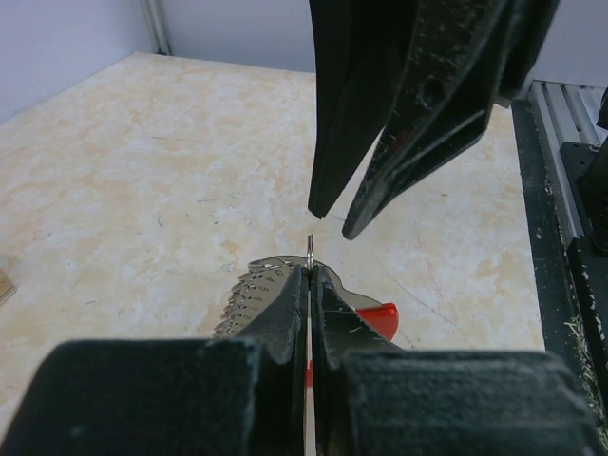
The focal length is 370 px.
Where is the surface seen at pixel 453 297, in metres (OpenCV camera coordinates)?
(0.123, 0.059, 0.313)

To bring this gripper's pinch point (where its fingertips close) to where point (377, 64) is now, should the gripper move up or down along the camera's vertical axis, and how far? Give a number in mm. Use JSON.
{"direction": "up", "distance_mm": 83}

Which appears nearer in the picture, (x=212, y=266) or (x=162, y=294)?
(x=162, y=294)

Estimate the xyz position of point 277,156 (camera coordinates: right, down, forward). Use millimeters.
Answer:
(-39, -91, 467)

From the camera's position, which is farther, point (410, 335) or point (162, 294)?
point (162, 294)

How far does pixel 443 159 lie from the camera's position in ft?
0.559

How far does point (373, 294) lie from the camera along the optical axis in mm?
317

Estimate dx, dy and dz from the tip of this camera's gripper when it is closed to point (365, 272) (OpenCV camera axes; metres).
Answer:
(0.050, 0.020, 0.185)

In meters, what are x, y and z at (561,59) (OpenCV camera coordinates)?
(0.408, -0.273, 0.592)

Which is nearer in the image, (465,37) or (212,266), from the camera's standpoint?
(465,37)

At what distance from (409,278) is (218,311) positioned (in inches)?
6.55

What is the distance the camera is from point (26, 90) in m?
0.555

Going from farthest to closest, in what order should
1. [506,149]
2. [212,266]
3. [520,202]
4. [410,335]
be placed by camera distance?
[506,149] → [520,202] → [212,266] → [410,335]

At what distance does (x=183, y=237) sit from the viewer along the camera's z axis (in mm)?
364

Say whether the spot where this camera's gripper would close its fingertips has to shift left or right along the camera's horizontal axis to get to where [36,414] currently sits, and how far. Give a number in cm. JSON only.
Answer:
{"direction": "left", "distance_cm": 2.3}

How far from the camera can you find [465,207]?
396 millimetres

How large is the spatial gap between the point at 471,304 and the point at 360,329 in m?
0.258

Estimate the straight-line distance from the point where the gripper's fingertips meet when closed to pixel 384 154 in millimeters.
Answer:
55

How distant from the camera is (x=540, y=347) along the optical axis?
281 mm

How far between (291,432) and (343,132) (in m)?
0.115

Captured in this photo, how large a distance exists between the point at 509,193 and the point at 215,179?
0.336 m

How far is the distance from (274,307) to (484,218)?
0.344 m

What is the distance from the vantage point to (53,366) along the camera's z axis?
0.108 feet

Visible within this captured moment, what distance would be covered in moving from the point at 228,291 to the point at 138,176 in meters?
0.213

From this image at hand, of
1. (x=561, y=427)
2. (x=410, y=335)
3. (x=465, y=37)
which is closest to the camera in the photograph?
(x=561, y=427)

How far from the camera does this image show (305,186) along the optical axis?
0.423m

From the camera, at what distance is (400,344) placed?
0.283 m
